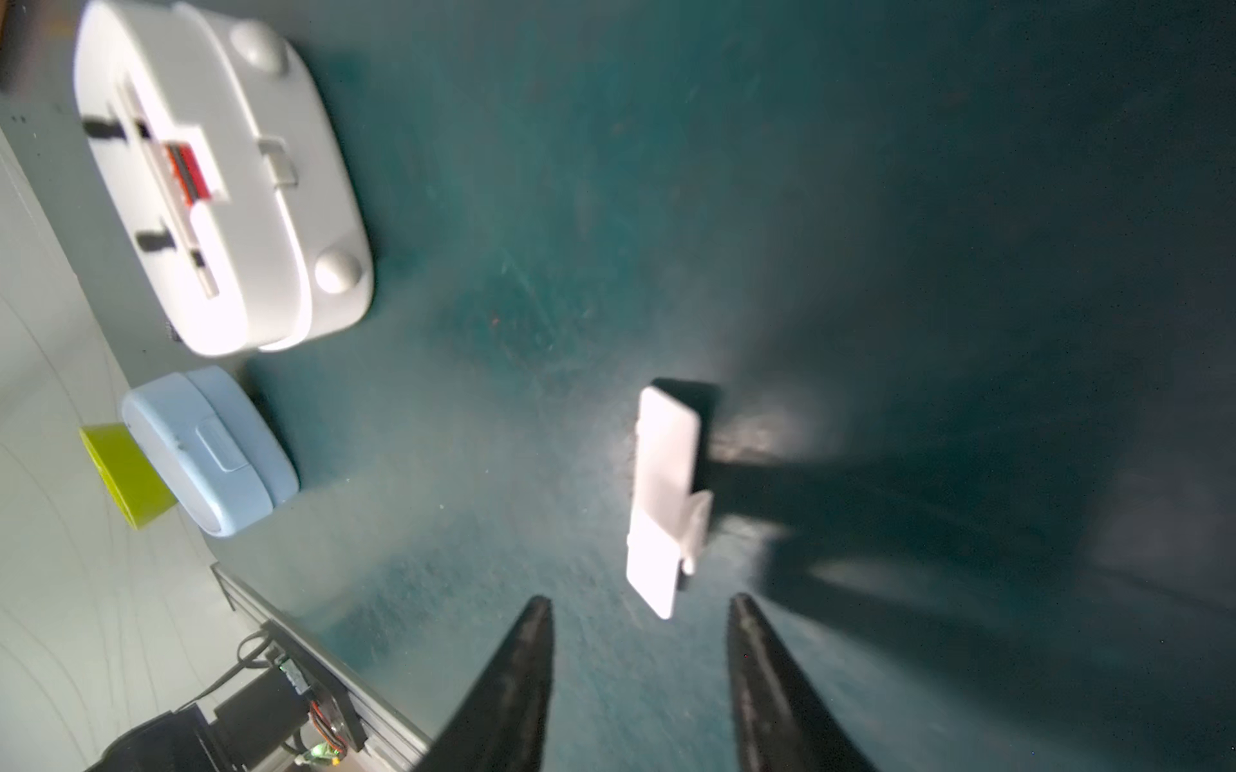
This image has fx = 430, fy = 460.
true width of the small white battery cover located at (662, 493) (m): 0.021
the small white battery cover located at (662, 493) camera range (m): 0.106
